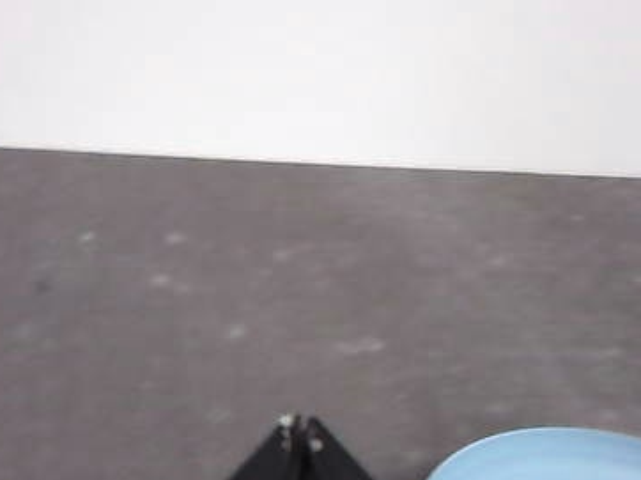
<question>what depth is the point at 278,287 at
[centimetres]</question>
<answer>In this image, the depth of the point at 278,287 is roughly 56.1 centimetres.</answer>
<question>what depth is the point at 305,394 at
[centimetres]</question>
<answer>In this image, the depth of the point at 305,394 is roughly 44.6 centimetres.</answer>
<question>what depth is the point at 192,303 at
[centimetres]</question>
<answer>In this image, the depth of the point at 192,303 is roughly 52.3 centimetres.</answer>
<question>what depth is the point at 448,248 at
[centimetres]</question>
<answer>In this image, the depth of the point at 448,248 is roughly 67.0 centimetres.</answer>
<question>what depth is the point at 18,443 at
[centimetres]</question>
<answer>In this image, the depth of the point at 18,443 is roughly 37.2 centimetres.</answer>
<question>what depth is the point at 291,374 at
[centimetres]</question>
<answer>In this image, the depth of the point at 291,374 is roughly 46.1 centimetres.</answer>
